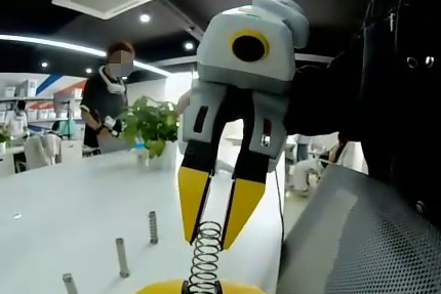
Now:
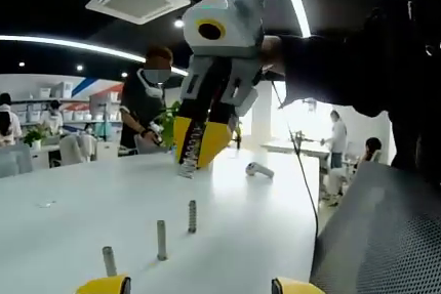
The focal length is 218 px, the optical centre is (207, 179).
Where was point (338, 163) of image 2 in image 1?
[304, 154]
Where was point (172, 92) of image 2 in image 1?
[134, 88]
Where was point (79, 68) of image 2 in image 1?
[44, 65]
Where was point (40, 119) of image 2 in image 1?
[5, 119]
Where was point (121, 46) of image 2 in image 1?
[85, 41]
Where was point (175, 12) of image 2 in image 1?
[141, 7]
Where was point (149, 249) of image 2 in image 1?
[112, 266]
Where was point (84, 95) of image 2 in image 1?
[48, 93]
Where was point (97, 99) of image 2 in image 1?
[61, 97]
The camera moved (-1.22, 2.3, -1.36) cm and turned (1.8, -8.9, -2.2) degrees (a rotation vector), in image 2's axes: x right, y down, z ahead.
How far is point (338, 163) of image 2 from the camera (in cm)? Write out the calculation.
In image 1: (304, 154)
Lens distortion: too large to triangulate
Depth by eye ≈ 315.2 cm
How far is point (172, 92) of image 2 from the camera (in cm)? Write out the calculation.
In image 1: (134, 88)
Lens distortion: too large to triangulate
Depth by eye ≈ 526.1 cm
